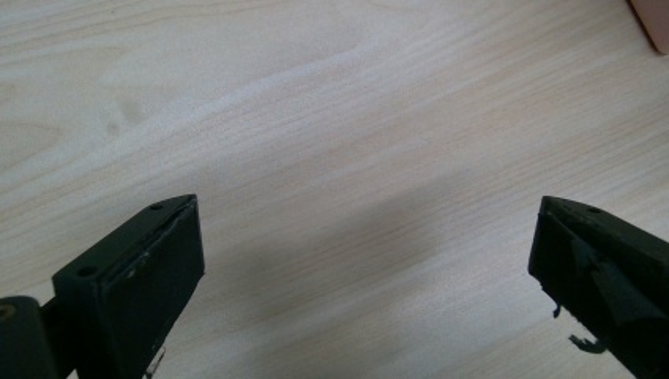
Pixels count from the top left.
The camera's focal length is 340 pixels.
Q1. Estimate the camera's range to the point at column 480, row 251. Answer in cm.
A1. 13.0 cm.

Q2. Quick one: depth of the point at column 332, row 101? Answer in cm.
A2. I'd say 13.2 cm.

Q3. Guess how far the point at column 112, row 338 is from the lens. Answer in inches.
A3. It's 2.3 in away.

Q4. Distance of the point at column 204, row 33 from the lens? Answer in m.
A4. About 0.130 m.

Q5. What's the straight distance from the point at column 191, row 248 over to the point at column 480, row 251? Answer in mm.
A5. Close to 102 mm.

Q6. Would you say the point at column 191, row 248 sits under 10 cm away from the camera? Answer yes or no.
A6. yes

